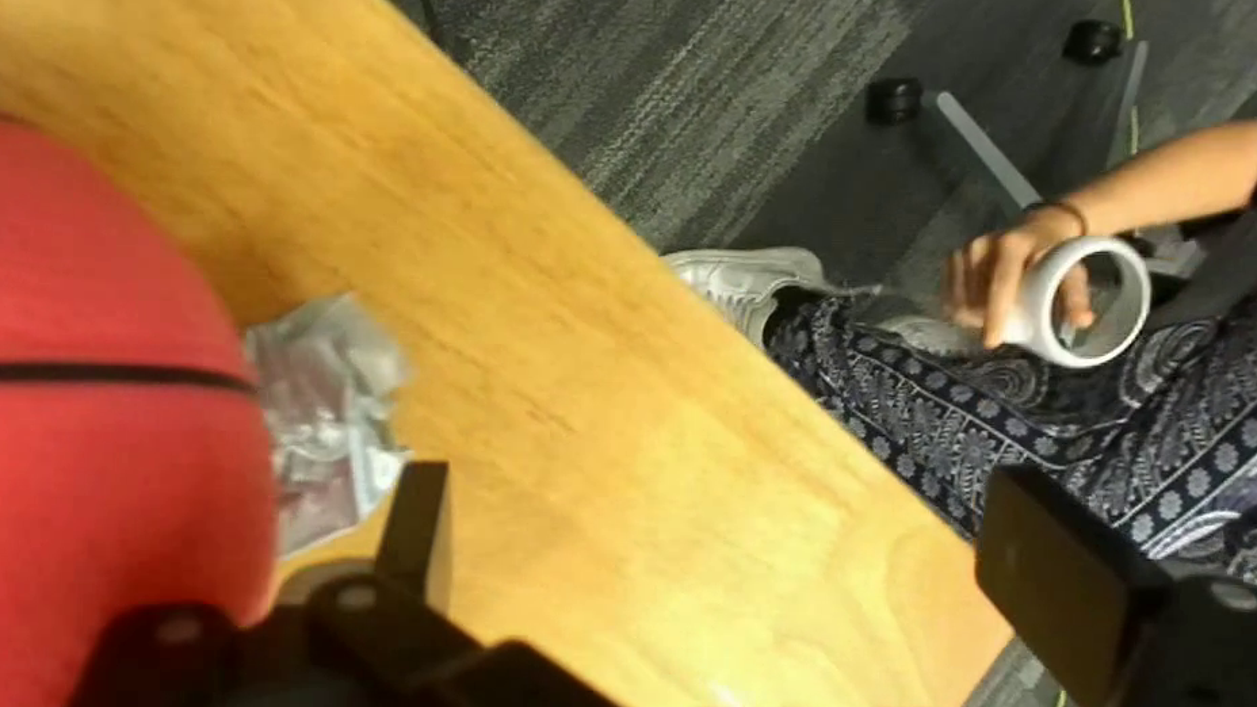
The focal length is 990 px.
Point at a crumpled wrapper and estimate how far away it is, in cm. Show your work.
Pixel: (325, 409)
Edge pixels: (315, 301), (354, 527)
Apparent size = √((354 - 315)² + (527 - 301)²) = 229 px
Physical size ≈ 4.7 cm
Distance = focal length · physical size / apparent size = 990 · 4.7 / 229 = 20.3 cm
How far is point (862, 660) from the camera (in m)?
0.319
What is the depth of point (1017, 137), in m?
1.518
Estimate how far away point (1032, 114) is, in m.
1.518
